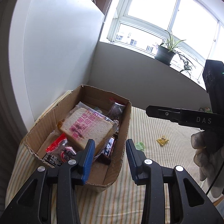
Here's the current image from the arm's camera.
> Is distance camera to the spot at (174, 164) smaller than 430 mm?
Yes
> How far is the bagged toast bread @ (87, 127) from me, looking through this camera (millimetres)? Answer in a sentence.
The bagged toast bread @ (87, 127) has a depth from the camera of 206 mm.
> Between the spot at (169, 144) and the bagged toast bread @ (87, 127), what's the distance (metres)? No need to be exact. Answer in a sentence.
The vector from the spot at (169, 144) to the bagged toast bread @ (87, 127) has a length of 0.27 m.
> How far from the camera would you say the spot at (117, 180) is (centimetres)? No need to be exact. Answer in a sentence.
Looking through the camera, the spot at (117, 180) is about 18 cm away.
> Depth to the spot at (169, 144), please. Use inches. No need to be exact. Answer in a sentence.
The depth of the spot at (169, 144) is 12 in.
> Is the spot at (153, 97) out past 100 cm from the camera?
No
